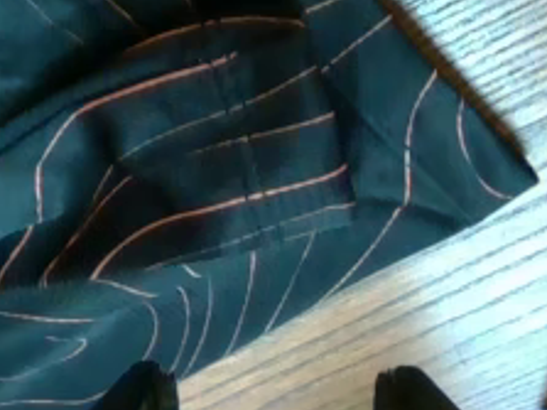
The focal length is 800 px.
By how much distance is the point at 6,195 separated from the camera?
0.573 feet

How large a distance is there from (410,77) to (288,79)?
0.027 metres

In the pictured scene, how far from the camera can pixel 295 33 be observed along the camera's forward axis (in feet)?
0.509

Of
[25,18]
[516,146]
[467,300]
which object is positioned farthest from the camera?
[467,300]

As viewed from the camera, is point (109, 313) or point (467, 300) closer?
point (109, 313)

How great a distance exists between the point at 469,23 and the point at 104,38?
3.00 inches

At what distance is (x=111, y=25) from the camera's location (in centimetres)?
15.1

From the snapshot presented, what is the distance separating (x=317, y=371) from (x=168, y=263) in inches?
3.34

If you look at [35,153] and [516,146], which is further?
[516,146]

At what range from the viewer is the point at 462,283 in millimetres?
227

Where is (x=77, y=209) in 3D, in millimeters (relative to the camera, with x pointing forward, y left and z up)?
(178, 43, -1)

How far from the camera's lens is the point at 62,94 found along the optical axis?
0.157m

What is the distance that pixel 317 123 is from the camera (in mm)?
163

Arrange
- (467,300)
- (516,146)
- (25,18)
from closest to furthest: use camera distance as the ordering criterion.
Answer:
(25,18), (516,146), (467,300)

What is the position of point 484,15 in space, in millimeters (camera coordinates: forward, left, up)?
(165, -45, 40)

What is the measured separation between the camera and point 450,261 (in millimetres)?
219

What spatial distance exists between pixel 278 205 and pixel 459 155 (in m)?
0.043

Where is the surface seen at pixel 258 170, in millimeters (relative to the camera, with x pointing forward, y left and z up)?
(166, 3, 7)

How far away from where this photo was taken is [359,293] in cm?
22.5

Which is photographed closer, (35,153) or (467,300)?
(35,153)

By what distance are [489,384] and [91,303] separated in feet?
0.435

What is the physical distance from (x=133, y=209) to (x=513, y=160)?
8.8 cm

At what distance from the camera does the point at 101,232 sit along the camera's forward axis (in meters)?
0.180
